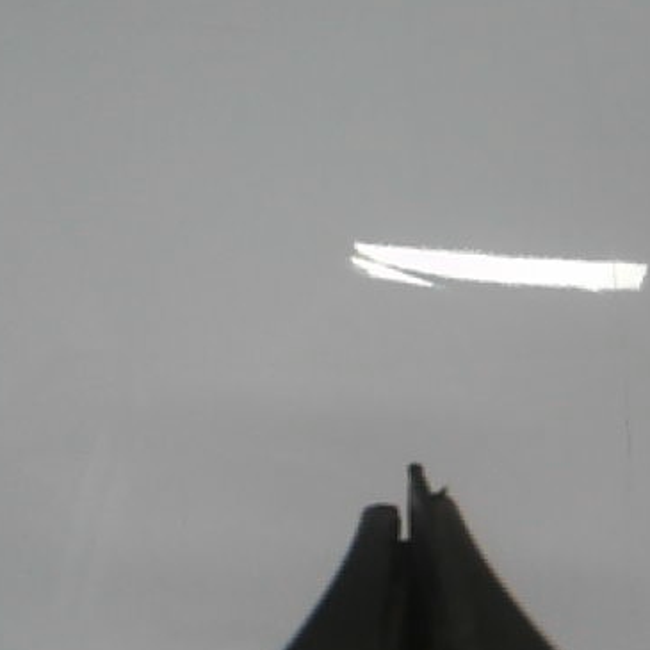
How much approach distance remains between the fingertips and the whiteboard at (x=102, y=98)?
10.4 inches
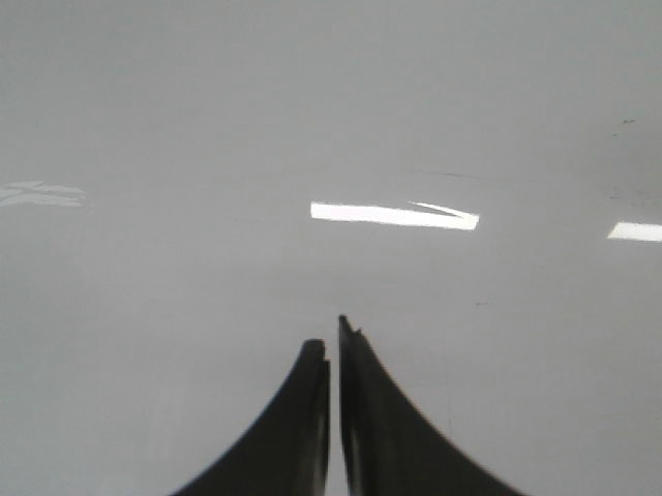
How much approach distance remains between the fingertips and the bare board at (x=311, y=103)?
12.4 inches
